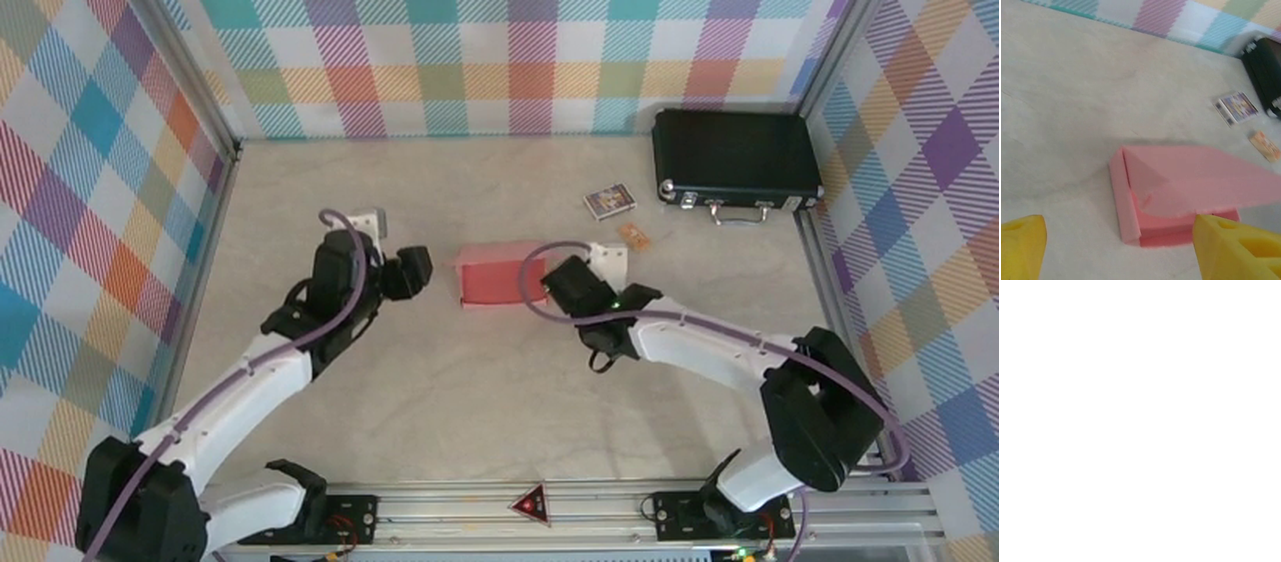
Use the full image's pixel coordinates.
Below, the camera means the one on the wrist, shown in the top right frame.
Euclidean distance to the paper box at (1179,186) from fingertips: 105 millimeters.
